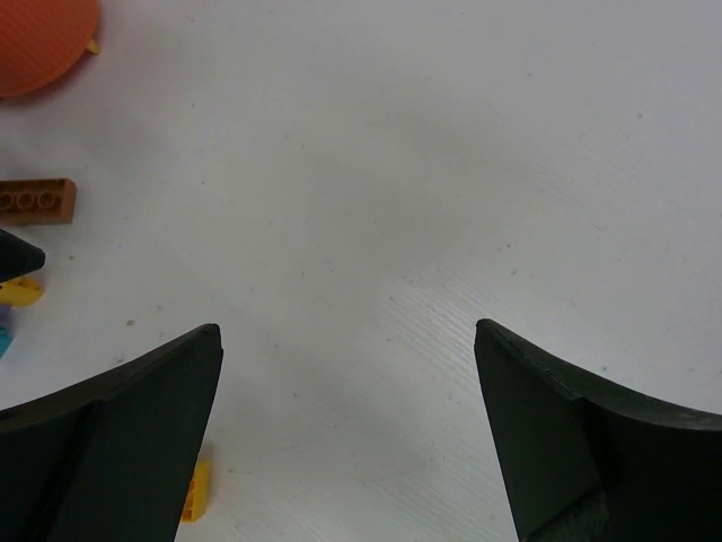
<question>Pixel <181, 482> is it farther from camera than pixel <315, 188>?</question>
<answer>No</answer>
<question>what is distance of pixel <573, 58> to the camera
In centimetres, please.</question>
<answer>34.2 cm</answer>
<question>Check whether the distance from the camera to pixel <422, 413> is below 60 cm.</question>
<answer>Yes</answer>
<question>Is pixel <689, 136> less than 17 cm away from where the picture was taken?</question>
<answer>No</answer>
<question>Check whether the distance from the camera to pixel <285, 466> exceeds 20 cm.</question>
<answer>Yes</answer>
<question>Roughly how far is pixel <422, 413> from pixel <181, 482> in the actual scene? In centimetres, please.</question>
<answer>19.8 cm</answer>
